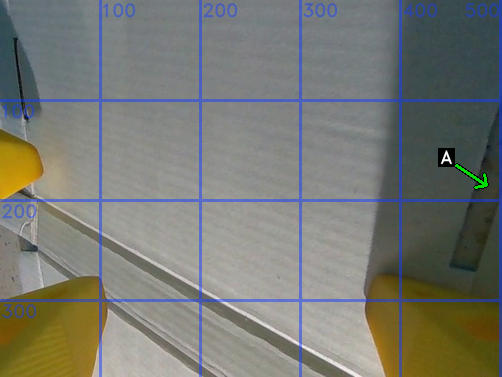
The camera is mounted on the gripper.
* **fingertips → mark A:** 6 centimetres
